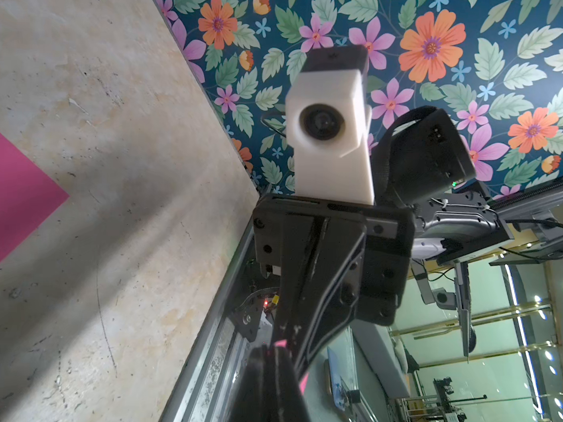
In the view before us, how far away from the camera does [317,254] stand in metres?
0.137

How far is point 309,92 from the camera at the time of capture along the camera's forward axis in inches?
4.20

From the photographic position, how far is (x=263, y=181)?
2.477 feet

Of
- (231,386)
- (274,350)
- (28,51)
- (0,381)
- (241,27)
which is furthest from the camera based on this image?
(241,27)

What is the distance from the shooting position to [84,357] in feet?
0.670

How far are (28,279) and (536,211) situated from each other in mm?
894

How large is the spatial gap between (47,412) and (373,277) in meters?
0.233

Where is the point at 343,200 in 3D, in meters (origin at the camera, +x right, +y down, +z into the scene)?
(0.036, -0.006, 0.157)

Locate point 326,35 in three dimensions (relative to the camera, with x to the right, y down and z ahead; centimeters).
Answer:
(9.7, -35.6, 57.8)

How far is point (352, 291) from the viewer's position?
6.14 inches

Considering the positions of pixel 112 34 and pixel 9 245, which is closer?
pixel 9 245

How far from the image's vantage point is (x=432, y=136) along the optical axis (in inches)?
7.53

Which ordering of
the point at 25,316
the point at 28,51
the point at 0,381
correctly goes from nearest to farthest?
1. the point at 0,381
2. the point at 25,316
3. the point at 28,51

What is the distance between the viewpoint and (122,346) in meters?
0.234

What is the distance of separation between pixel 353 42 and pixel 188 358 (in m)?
0.624

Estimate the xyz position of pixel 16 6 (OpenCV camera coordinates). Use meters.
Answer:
(-0.257, -0.187, 0.247)

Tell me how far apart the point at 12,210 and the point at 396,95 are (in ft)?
2.190

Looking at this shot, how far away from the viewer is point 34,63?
24.5 centimetres

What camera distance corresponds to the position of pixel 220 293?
0.384 meters

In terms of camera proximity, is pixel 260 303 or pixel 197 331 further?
pixel 260 303

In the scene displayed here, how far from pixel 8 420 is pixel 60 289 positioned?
0.078 meters

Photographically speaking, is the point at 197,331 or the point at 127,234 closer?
the point at 127,234

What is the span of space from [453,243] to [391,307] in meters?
0.327
